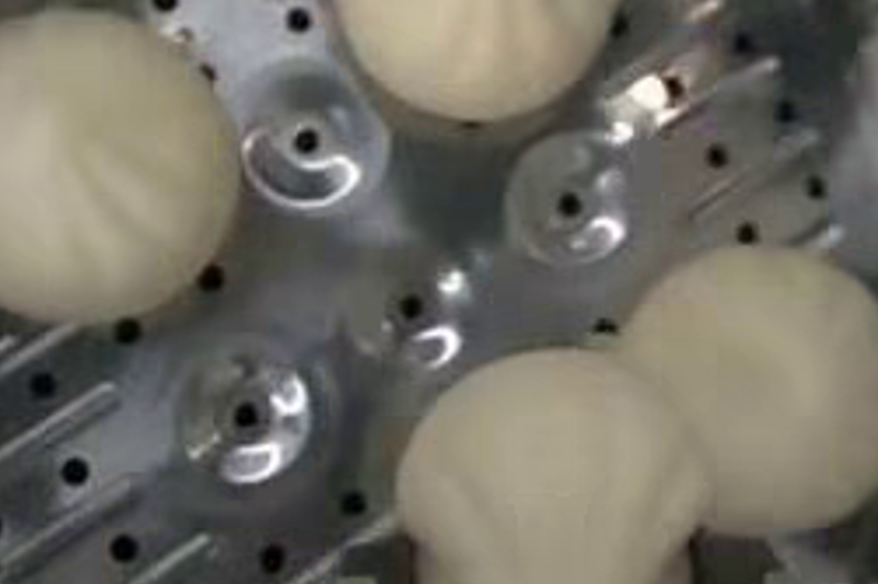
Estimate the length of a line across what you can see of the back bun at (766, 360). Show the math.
True span ≈ 7.2 cm
Opposite edges: (709, 251), (849, 518)
Span in the image = √((849 − 709)² + (518 − 251)²) = 301 px
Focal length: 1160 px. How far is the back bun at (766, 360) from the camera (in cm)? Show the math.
Distance = focal length × true span ÷ span in the image = 1160 × 7.2 ÷ 301 = 27.7 cm
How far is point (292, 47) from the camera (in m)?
0.306
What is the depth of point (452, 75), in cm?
28.3
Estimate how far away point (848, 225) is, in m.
0.305
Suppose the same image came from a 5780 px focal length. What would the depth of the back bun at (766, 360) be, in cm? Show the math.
Distance = focal length × true span ÷ span in the image = 5780 × 7.2 ÷ 301 = 138.3 cm
